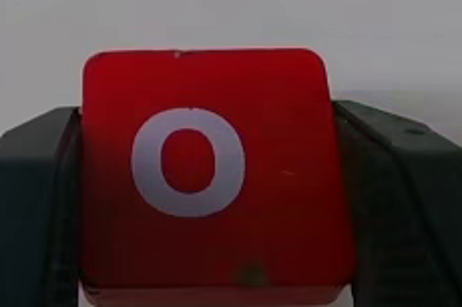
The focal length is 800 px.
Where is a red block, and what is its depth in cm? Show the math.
Position in the image: (211, 187)
Edges: (214, 53), (218, 304)
Apparent span = √((218 - 214)² + (304 - 53)²) = 251 px
Real span ≈ 2.9 cm
Depth = focal length · real span / apparent span = 800 · 2.9 / 251 = 9.2 cm
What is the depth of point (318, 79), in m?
0.10
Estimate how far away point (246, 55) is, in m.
0.10
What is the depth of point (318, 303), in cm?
9.1
